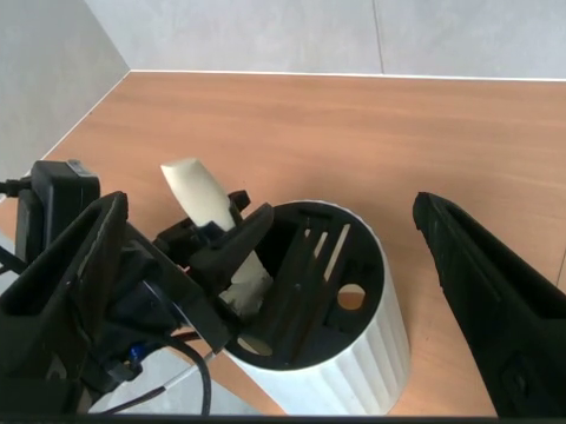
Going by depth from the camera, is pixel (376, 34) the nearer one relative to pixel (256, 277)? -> No
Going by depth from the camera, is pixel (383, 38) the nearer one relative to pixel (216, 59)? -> Yes
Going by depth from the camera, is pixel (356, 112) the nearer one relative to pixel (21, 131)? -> Yes
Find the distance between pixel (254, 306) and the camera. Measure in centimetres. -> Approximately 29.7 centimetres
